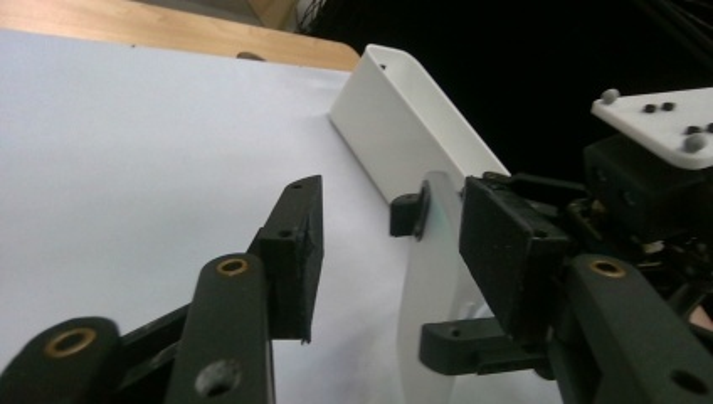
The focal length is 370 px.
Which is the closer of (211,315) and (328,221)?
(211,315)

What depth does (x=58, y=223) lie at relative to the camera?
0.692ft

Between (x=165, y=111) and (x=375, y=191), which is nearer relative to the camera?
(x=165, y=111)

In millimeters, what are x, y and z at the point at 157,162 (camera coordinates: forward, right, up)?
(273, -150, 30)

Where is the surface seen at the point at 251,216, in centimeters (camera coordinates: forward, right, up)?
(29.3, -8.4, -1.1)

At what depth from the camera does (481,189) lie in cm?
10.0

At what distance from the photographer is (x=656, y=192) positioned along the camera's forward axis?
136mm

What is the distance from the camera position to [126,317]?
0.203 metres

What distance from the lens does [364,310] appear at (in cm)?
30.0

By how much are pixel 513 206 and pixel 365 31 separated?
4.434 feet

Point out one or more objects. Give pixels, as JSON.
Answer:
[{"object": "case", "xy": [429, 287]}]

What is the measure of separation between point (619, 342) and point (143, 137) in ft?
1.024

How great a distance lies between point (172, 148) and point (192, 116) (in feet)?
0.151

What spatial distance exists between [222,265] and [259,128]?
12.07 inches

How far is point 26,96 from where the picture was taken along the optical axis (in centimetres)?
24.5

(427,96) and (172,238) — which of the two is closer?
(172,238)

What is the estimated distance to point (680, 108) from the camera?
0.474 feet

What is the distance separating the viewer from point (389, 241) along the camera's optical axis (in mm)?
369
